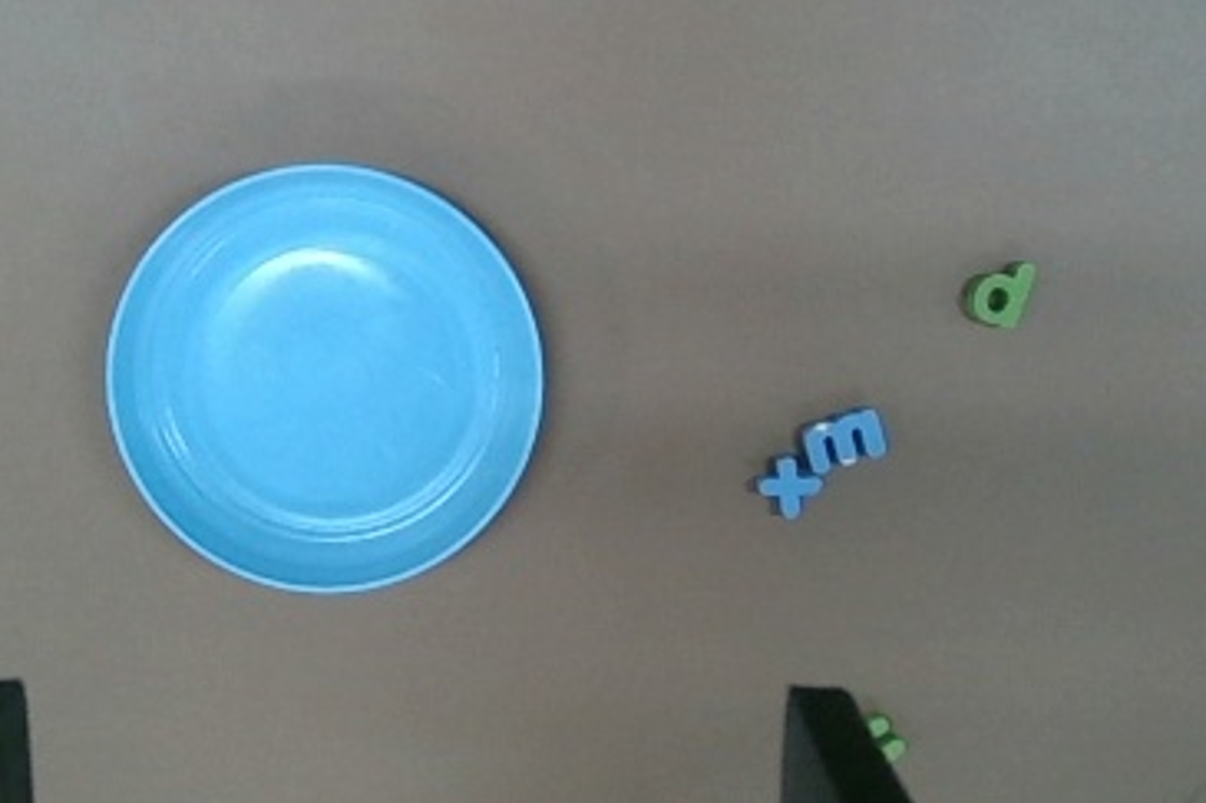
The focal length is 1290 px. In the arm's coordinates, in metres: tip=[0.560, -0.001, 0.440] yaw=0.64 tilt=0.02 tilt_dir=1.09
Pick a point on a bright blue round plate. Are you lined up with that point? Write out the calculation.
Bright blue round plate: pixel (325, 345)
Going straight down, the gripper lands at: (445, 334)
Gap right in the image: about -0.057 m
Gap up in the image: about -0.004 m
Image right, in the arm's axes = (cos(yaw), sin(yaw)) = (cos(0.64), sin(0.64)) = (0.802, 0.597)
Image up, in the arm's axes = (-sin(yaw), cos(yaw)) = (-0.597, 0.802)
Move = gap right * image right + gap up * image up = -0.057 * (0.802, 0.597) + (-0.004) * (-0.597, 0.802) = (-0.043, -0.037) m
Goal = tip + move = (0.560, -0.001) + (-0.043, -0.037) = (0.517, -0.038) m
Distance to move = sqrt((-0.043)^2 + (-0.037)^2) = 0.057 m
Lined up (within 0.02 m)? 0.057 >= 0.02, so no
